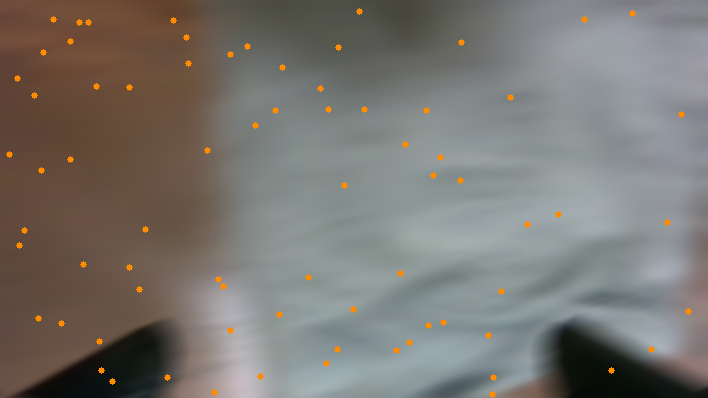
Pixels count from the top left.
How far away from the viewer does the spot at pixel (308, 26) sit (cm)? Approximately 20.6 cm.
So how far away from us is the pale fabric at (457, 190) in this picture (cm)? About 24.0 cm.
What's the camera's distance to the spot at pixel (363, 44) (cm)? Close to 21.2 cm.
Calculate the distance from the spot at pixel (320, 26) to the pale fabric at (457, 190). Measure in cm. It's about 12.1 cm.
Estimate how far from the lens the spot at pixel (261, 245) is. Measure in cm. Somewhere near 23.2 cm.
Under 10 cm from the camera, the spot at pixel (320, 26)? nope
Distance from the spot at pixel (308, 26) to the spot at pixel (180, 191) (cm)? Best guess: 11.2 cm.
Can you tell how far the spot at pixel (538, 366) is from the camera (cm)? Somewhere near 28.2 cm.
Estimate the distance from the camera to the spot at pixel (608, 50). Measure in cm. Depth: 23.2 cm.
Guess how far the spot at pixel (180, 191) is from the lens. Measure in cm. Maybe 21.8 cm.
